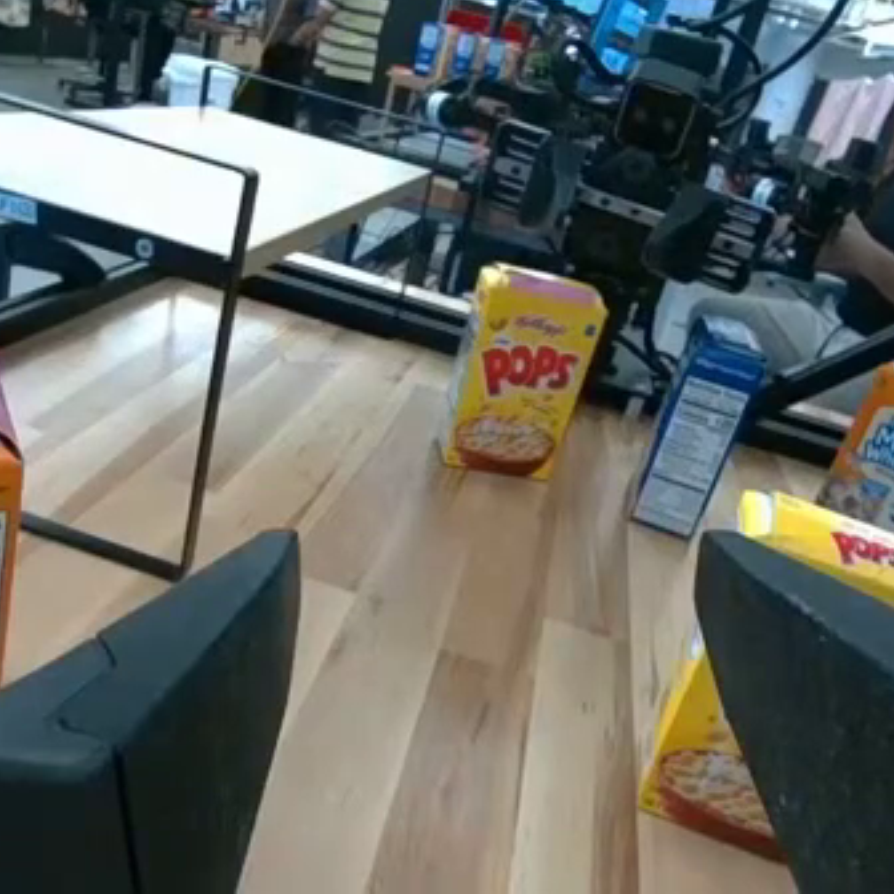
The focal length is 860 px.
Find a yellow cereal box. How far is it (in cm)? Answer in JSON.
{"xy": [528, 336], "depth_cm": 52.2}
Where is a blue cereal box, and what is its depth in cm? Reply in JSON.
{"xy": [719, 376], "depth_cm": 49.7}
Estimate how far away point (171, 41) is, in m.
3.52
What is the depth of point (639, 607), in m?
0.46
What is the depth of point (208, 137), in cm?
55.7
